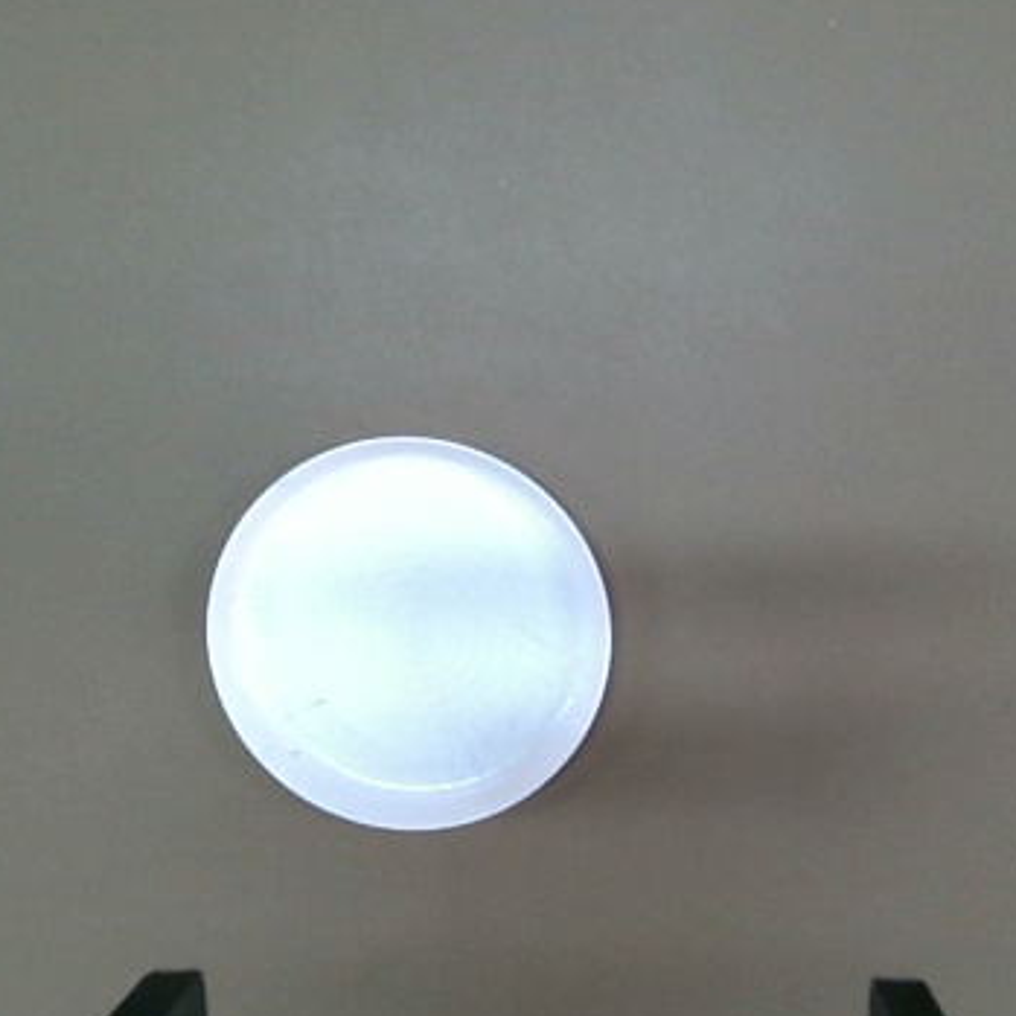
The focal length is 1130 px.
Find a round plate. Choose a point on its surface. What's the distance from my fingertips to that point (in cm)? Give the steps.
Where the fingertips would meet: at (547, 1006), depth ≈ 16.4 cm
Round plate: at (411, 627), depth ≈ 53.0 cm
Ahead = object depth - fingertip depth = 53.0 - 16.4 = 36.6 cm
Right of the fingertips ≈ -8.8 cm
Down from the fingertips ≈ -4.5 cm
Straight-line distance = √(ahead² + right² + down²) = √(36.6² + (-8.8)² + (-4.5)²) = 37.9 cm
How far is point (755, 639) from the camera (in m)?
0.536
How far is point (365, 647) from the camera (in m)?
0.531
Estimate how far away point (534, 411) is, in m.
0.516
